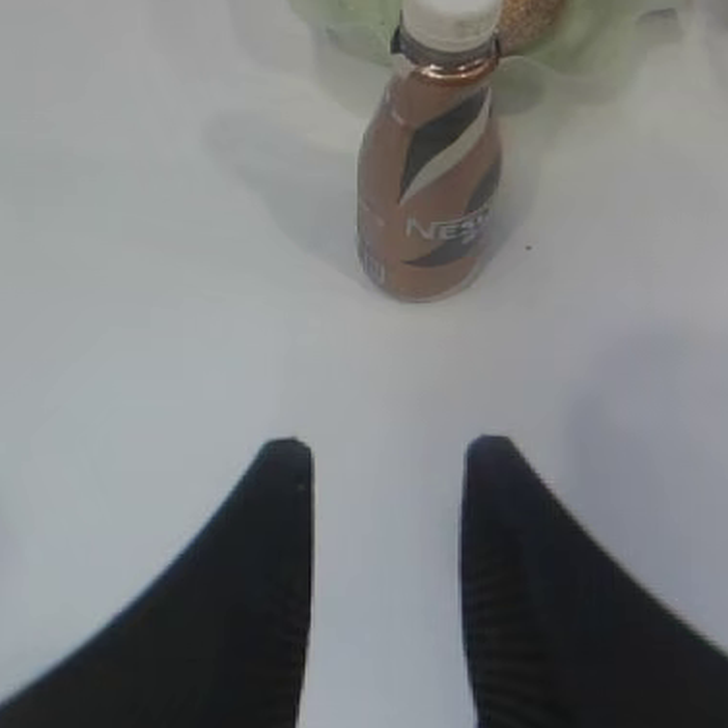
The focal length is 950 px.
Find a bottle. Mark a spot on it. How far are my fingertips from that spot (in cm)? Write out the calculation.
Where the fingertips would meet: pixel (387, 507), depth ≈ 12.0 cm
Bottle: pixel (431, 151), depth ≈ 34.5 cm
Ahead = object depth - fingertip depth = 34.5 - 12.0 = 22.5 cm
Right of the fingertips ≈ 2.0 cm
Down from the fingertips ≈ -7.0 cm
Straight-line distance = sqrt(ahead^2 + right^2 + down^2) = sqrt(22.5^2 + 2.0^2 + (-7.0)^2) = 23.6 cm
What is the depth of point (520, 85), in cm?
48.9
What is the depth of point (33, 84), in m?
0.494
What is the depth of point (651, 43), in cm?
52.2
